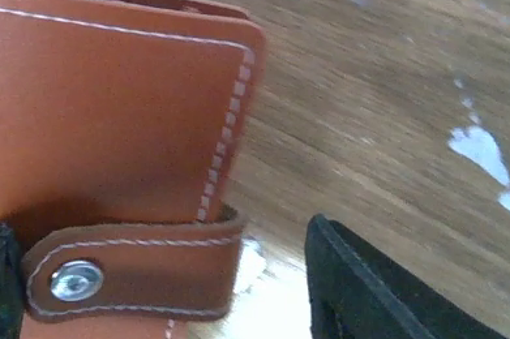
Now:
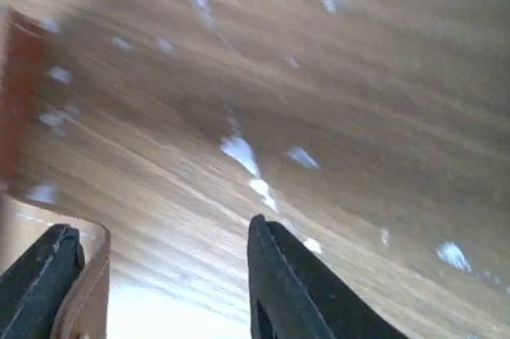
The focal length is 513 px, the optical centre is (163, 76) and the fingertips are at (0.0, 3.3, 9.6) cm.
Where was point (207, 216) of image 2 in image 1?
[420, 238]
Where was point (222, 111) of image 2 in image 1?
[450, 89]
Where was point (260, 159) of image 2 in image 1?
out of view
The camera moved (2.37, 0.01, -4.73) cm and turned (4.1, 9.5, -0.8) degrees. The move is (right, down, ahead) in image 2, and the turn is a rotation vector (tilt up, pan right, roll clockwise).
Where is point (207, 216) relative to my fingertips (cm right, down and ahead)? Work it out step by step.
In image 1: (420, 238)
Lens distortion: small
With the camera's turn undone = (420, 238) rotated by (-4.1, -9.5, 0.8) degrees = (323, 270)
Disparity in x = 323 - 207 = 116 px
Pixels from centre = 323 - 163 = 160 px
Depth = (focal length · move right - pixels from centre · move ahead) / disparity = (513 · 2.37 - 160 · (-4.73)) / 116 = (1215.81 - (-756.8)) / 116 = 1972.61 / 116 = 17.0 cm
Right of the camera = (x - centre x) · depth / focal length = (207 - 163) · 17.0 / 513 = 1.5 cm
Down from the camera = (y - centre y) · depth / focal length = (216 - 76) · 17.0 / 513 = 4.6 cm
From the fingertips = (right, down, depth) - fingertips = (1.5, 4.6, 17.0) - (0.0, 3.3, 9.6) = (1.5, 1.3, 7.4) cm
Between the fingers? no
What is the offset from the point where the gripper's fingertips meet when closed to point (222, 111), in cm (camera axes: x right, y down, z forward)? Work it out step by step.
In image 1: (450, 89)
Lens distortion: small
With the camera's turn undone = (450, 89) rotated by (-4.1, -9.5, 0.8) degrees = (347, 127)
Disparity in x = 347 - 222 = 125 px
Pixels from centre = 347 - 163 = 184 px
Depth = (focal length · move right - pixels from centre · move ahead) / disparity = (513 · 2.37 - 184 · (-4.73)) / 125 = (1215.81 - (-870.32)) / 125 = 2086.13 / 125 = 16.7 cm
Right of the camera = (x - centre x) · depth / focal length = (222 - 163) · 16.7 / 513 = 1.9 cm
Down from the camera = (y - centre y) · depth / focal length = (111 - 76) · 16.7 / 513 = 1.1 cm
From the fingertips = (right, down, depth) - fingertips = (1.9, 1.1, 16.7) - (0.0, 3.3, 9.6) = (1.9, -2.2, 7.1) cm
Between the fingers? no
